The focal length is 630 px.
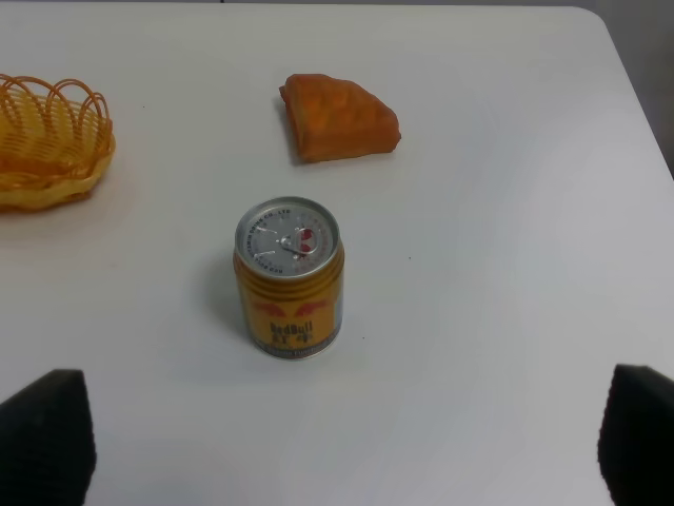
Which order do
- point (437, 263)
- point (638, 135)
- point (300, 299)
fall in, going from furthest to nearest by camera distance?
point (638, 135), point (437, 263), point (300, 299)

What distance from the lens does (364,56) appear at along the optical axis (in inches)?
23.77

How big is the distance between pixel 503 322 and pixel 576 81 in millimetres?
281

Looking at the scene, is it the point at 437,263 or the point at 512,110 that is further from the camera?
the point at 512,110

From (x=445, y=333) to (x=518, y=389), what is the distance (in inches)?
2.22

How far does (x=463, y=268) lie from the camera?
1.483ft

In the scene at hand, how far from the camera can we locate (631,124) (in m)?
0.550

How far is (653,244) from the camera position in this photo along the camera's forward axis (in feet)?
1.538

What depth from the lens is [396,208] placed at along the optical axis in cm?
48.7

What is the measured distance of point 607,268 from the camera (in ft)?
1.491

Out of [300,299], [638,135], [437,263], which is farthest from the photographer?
[638,135]

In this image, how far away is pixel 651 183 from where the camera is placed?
507 mm

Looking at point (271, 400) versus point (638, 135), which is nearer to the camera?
point (271, 400)

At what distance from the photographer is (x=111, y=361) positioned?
401mm

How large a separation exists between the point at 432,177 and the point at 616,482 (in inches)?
16.15

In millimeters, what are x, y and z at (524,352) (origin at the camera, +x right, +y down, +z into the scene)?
(123, 61, 411)

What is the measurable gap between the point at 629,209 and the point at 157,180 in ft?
1.198

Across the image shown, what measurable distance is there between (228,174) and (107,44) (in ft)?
0.689

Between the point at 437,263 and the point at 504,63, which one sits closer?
the point at 437,263

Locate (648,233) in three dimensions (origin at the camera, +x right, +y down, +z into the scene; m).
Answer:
(0.233, -0.017, 0.475)

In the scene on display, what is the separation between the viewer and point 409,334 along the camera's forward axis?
16.44 inches

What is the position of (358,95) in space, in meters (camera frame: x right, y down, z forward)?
(0.020, -0.131, 0.517)

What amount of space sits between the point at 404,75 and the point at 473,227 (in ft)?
0.616
